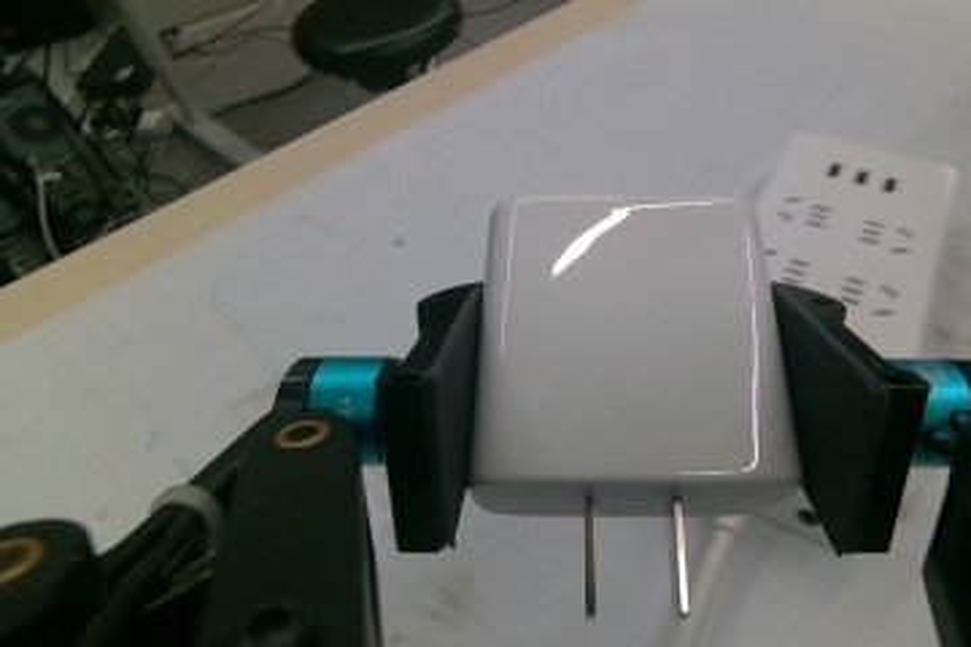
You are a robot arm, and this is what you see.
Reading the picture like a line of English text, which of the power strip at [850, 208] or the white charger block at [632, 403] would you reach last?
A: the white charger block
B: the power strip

B

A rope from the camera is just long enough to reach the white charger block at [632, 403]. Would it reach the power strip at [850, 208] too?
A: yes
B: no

B

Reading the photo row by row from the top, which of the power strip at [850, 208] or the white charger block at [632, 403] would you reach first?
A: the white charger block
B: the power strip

B

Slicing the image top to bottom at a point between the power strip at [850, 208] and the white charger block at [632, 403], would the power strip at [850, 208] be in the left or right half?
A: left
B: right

B

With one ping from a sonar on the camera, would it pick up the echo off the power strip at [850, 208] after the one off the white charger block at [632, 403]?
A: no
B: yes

B

